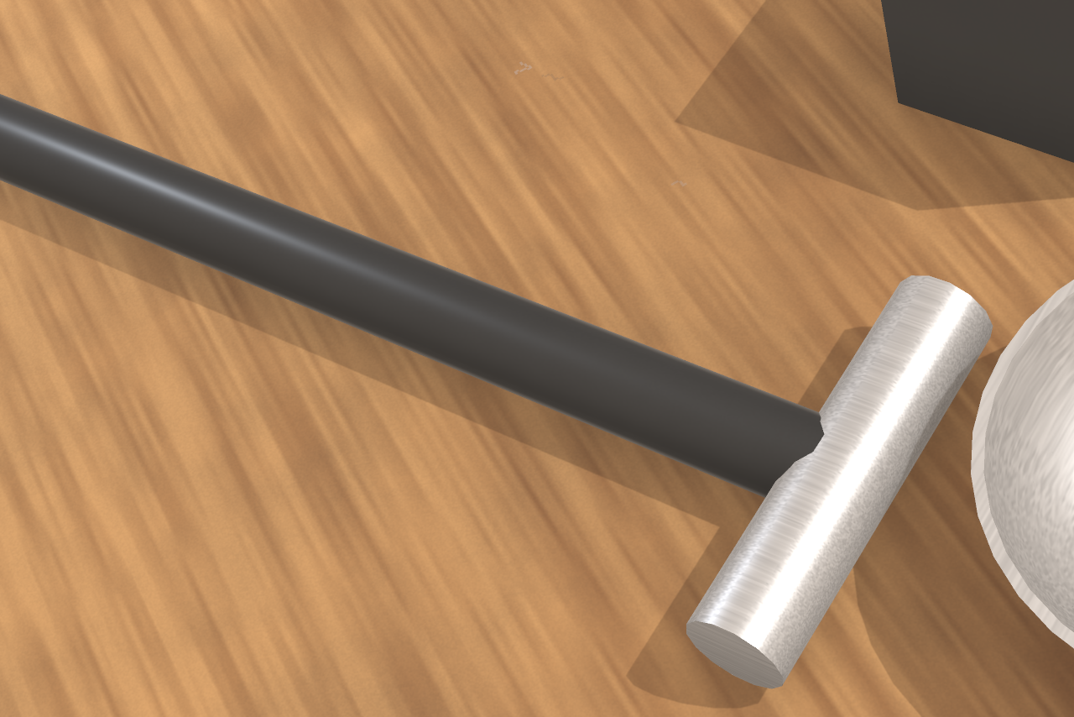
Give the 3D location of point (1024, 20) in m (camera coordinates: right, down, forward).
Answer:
(0.125, -0.087, 0.573)

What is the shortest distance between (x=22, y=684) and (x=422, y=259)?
15.7cm

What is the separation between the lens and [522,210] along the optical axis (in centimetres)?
64.7

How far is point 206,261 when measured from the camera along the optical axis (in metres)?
0.647

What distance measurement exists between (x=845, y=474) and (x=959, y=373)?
4.5 cm

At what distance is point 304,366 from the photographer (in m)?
0.634

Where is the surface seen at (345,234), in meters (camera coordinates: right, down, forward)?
(-0.054, -0.035, 0.627)

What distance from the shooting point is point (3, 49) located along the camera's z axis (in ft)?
2.433

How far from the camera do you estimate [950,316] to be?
1.840 feet

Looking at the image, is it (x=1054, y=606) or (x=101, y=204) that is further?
(x=101, y=204)

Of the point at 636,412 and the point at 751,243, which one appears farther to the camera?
the point at 751,243

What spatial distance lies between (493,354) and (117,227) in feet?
0.464

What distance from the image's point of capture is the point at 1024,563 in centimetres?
51.6

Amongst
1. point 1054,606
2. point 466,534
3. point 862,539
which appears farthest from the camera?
point 466,534

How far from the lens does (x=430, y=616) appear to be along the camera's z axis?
0.577 m

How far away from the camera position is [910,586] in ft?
1.800

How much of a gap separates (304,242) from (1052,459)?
21.6 centimetres
